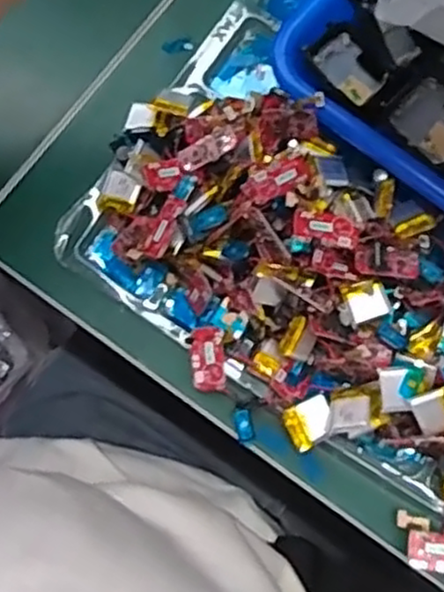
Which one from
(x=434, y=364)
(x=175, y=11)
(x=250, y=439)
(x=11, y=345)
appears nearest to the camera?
(x=434, y=364)

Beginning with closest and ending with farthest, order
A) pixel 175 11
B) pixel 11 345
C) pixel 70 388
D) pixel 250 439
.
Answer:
pixel 250 439
pixel 175 11
pixel 70 388
pixel 11 345

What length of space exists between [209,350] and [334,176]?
10.0 centimetres

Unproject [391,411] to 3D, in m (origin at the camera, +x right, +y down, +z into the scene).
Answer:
(0.074, 0.048, 0.312)

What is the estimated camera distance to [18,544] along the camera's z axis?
11.10 inches

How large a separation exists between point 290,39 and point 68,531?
0.235 metres

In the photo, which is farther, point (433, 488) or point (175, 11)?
point (175, 11)

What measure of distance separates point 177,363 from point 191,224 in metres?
0.068

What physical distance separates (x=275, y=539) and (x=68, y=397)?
0.620ft

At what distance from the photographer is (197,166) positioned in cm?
34.1

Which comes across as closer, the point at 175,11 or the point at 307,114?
the point at 307,114

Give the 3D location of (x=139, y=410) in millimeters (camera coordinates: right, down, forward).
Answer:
(-58, 80, 557)

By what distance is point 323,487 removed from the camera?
341 millimetres

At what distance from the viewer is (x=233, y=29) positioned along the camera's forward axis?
365mm

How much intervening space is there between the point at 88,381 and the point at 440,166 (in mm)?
347

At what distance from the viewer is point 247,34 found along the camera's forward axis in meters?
0.371

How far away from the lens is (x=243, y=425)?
13.49 inches

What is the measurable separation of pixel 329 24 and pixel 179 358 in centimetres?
17.8

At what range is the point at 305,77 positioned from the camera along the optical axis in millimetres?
335

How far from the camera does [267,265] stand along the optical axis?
313 mm

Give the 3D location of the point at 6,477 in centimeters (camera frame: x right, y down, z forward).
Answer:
(-9.1, 7.5, 33.7)

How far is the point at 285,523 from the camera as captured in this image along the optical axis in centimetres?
49.3

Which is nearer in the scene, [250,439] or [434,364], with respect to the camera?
[434,364]
